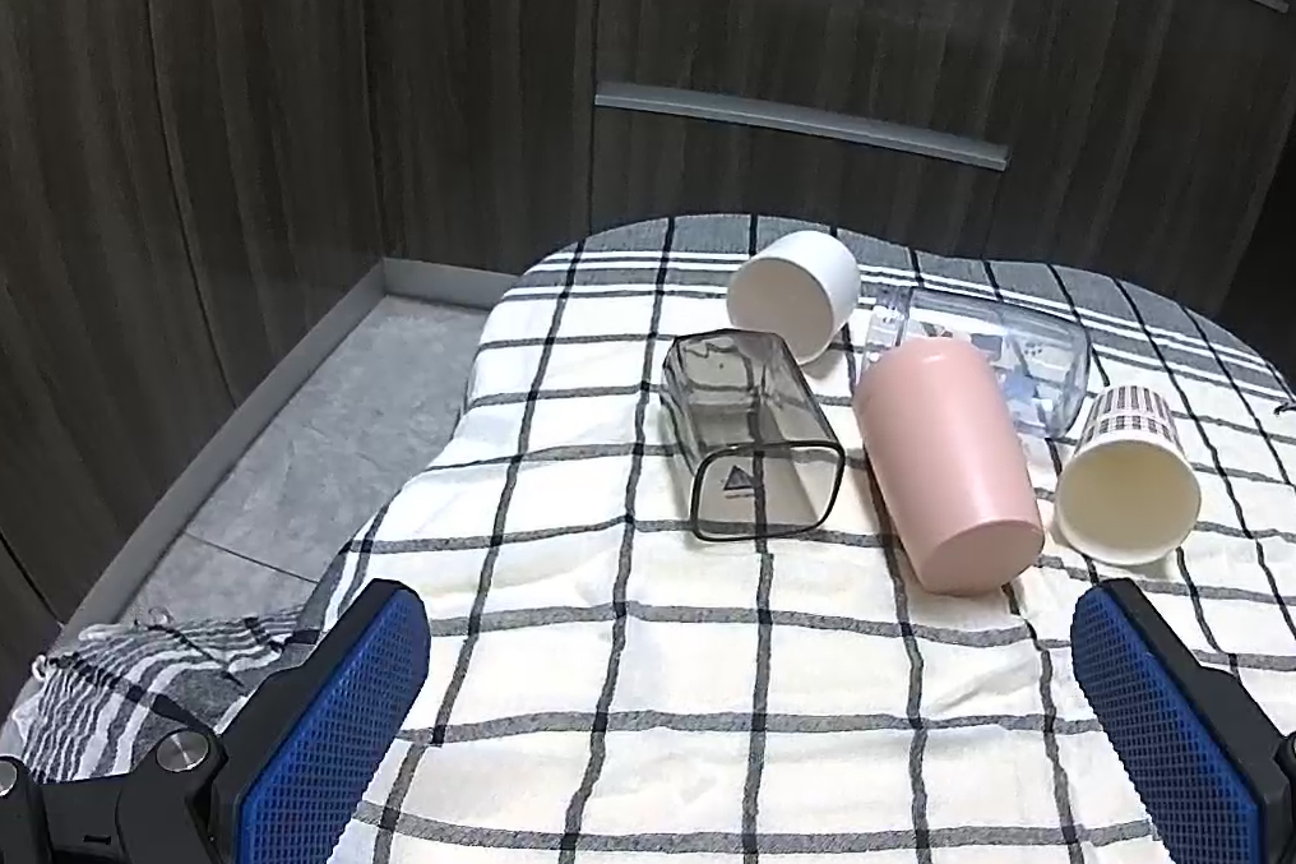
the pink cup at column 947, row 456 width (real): 6.7 cm
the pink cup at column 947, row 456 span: 12.2 cm
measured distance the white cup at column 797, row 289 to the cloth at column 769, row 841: 29.1 cm
